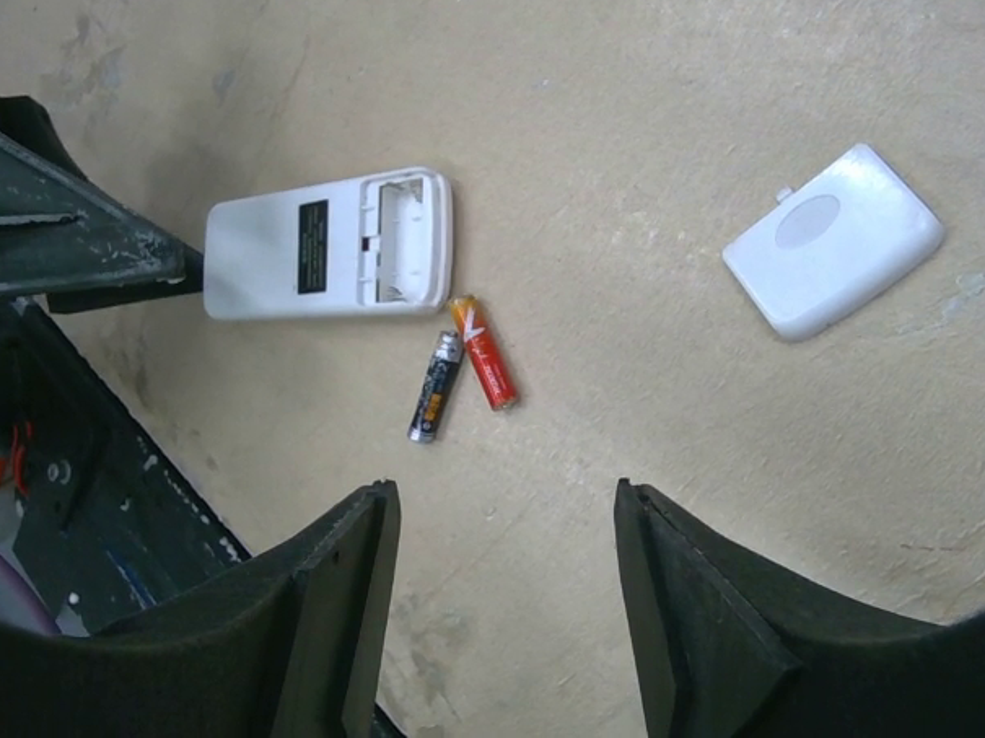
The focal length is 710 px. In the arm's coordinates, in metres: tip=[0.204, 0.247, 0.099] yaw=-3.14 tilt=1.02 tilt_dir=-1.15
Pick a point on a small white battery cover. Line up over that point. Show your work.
Small white battery cover: pixel (850, 232)
Where the gripper would land: (662, 459)
Offset right in the image ≈ 0.057 m
Offset up in the image ≈ 0.064 m
Image right, in the arm's axes = (cos(yaw), sin(yaw)) = (cos(-3.14), sin(-3.14)) = (-1.000, -0.002)
Image up, in the arm's axes = (-sin(yaw), cos(yaw)) = (0.002, -1.000)
Move = offset right · image right + offset up · image up = 0.057 · (-1.000, -0.002) + 0.064 · (0.002, -1.000) = (-0.057, -0.064) m
Goal = tip + move = (0.204, 0.247) + (-0.057, -0.064) = (0.147, 0.183) m
Distance to move = √((-0.057)² + (-0.064)²) = 0.086 m
Lined up to begin with (within 0.02 m)? 0.086 ≥ 0.02, so no
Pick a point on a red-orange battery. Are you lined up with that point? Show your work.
Red-orange battery: pixel (490, 370)
Where the gripper would land: (662, 459)
Offset right in the image ≈ -0.058 m
Offset up in the image ≈ 0.029 m
Image right, in the arm's axes = (cos(yaw), sin(yaw)) = (cos(-3.14), sin(-3.14)) = (-1.000, -0.002)
Image up, in the arm's axes = (-sin(yaw), cos(yaw)) = (0.002, -1.000)
Move = offset right · image right + offset up · image up = -0.058 · (-1.000, -0.002) + 0.029 · (0.002, -1.000) = (0.058, -0.029) m
Goal = tip + move = (0.204, 0.247) + (0.058, -0.029) = (0.262, 0.218) m
Distance to move = √(0.058² + (-0.029)²) = 0.065 m
Lined up (within 0.02 m)? 0.065 ≥ 0.02, so no
